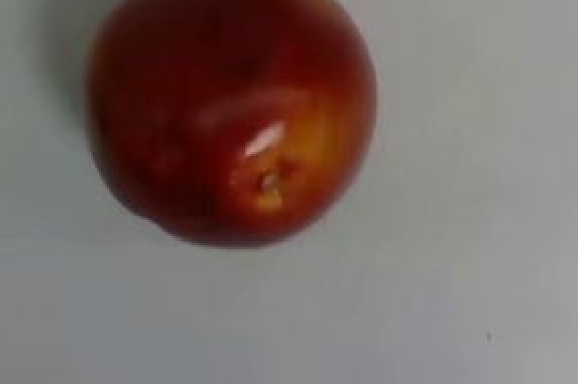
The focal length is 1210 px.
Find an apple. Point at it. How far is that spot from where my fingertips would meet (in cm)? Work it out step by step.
Where the fingertips would meet: pixel (236, 374), depth ≈ 12.0 cm
Apple: pixel (231, 73), depth ≈ 28.6 cm
Forward = object depth − fingertip depth = 28.6 − 12.0 = 16.6 cm
Right of the fingertips ≈ 0.5 cm
Down from the fingertips ≈ -2.8 cm
Distance = √(forward² + right² + down²) = √(16.6² + 0.5² + (-2.8)²) = 16.8 cm
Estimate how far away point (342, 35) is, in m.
0.299
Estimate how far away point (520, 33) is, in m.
0.350
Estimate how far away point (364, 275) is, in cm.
35.5
